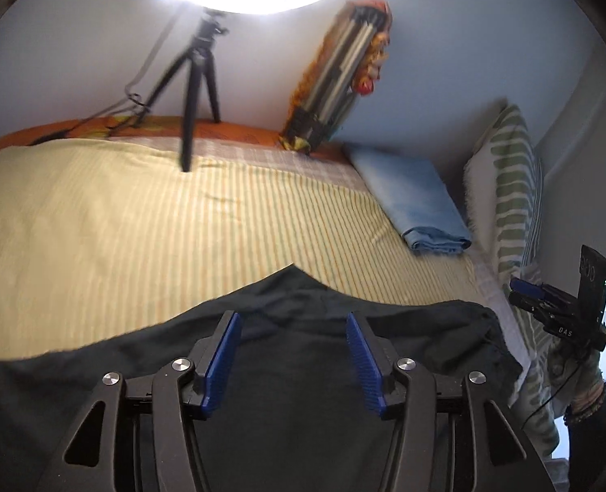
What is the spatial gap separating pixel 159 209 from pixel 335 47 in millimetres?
367

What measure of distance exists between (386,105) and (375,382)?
52.8cm

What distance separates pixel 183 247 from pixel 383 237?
0.26m

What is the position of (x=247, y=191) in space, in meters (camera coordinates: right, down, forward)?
(-0.066, -0.064, 0.290)

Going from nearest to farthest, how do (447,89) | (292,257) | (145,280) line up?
(145,280) → (292,257) → (447,89)

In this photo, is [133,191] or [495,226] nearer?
[133,191]

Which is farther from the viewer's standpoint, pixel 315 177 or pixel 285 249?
pixel 315 177

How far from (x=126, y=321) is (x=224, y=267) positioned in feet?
0.33

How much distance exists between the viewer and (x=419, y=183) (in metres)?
0.47

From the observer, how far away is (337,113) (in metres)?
0.40

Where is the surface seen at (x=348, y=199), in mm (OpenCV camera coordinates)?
(69, -70, 368)

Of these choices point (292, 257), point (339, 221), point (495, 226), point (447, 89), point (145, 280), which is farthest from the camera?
point (495, 226)

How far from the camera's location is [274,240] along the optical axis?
0.26 meters

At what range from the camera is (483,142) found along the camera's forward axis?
0.56 meters

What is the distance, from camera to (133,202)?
0.694 feet

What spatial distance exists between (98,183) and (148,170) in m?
0.06

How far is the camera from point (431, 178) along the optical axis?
52.4 centimetres

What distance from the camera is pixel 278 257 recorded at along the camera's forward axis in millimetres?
251

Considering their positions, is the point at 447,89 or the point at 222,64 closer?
the point at 222,64

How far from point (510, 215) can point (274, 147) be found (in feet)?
2.09

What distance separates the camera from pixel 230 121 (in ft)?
1.37

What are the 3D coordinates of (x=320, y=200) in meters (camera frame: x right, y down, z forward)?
(0.023, -0.061, 0.335)

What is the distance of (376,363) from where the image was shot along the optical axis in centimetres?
7.6
